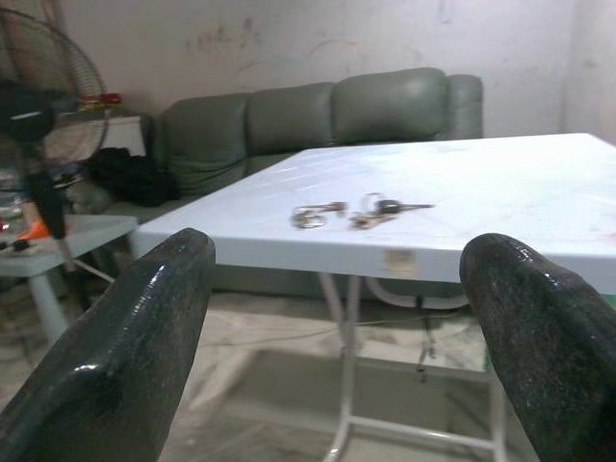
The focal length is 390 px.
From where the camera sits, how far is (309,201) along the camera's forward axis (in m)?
0.61

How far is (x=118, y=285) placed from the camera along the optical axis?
2.71 inches

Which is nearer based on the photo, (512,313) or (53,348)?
(53,348)

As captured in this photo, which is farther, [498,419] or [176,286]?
[498,419]

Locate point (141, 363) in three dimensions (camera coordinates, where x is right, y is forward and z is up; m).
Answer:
(-0.025, 0.060, -0.021)

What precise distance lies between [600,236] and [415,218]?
18.8 cm

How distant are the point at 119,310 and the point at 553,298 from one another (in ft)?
0.24

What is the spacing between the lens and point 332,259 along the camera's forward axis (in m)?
0.44

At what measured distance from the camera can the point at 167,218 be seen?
1.973 ft

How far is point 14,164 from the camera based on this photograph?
1001mm

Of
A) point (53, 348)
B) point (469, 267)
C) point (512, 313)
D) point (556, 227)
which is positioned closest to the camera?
point (53, 348)

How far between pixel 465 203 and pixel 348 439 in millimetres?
729

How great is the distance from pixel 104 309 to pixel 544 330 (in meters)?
0.07

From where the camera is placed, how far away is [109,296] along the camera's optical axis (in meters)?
0.07

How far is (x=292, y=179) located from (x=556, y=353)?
736 mm

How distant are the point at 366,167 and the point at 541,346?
0.77 meters

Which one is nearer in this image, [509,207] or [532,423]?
[532,423]

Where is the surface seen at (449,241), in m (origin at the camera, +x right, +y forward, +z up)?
(0.148, 0.411, -0.015)

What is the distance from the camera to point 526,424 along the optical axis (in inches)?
2.97

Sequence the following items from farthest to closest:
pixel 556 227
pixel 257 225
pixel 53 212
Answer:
pixel 53 212 → pixel 257 225 → pixel 556 227

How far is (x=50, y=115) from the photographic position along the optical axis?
94.2 centimetres

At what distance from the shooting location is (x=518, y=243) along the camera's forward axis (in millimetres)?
86

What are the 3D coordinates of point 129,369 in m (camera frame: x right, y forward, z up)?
(-0.026, 0.057, -0.021)
